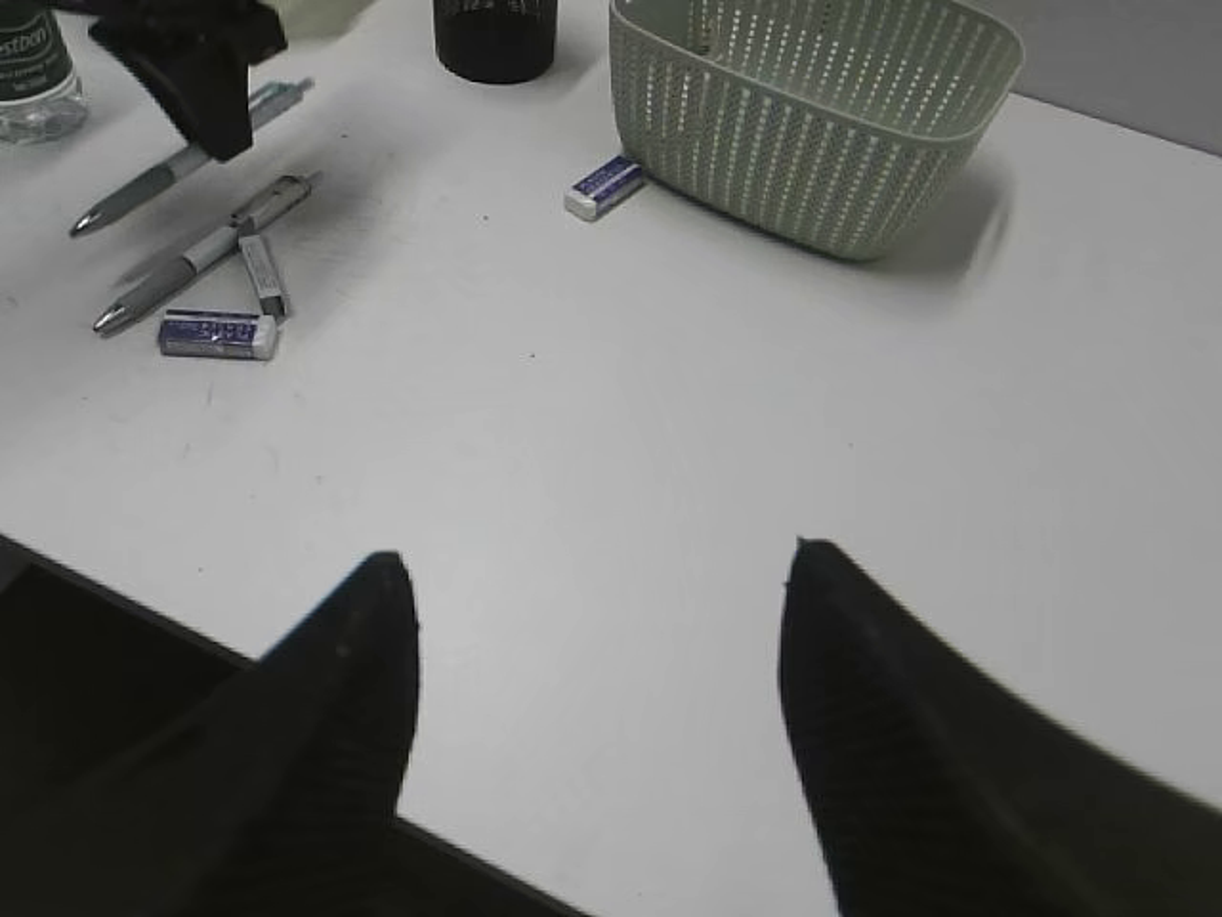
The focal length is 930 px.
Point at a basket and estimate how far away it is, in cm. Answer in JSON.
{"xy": [814, 117], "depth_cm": 44.8}
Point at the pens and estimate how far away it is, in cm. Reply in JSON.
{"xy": [205, 255], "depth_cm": 46.2}
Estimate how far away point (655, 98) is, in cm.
49.3
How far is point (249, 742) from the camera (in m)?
0.076
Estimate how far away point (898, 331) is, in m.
0.484
